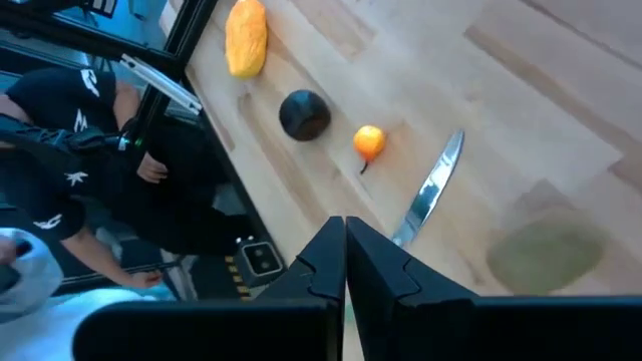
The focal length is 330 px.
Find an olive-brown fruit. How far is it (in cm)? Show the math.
Location: (547, 250)
Edge pixels: (500, 281), (594, 228)
Span in the image = √((594 - 500)² + (281 - 228)²) = 108 px
True span ≈ 7.5 cm
Distance from the camera = focal length × true span / span in the image = 330 × 7.5 / 108 = 22.9 cm
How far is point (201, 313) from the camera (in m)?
0.035
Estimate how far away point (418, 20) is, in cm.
31.8
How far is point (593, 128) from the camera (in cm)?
22.7
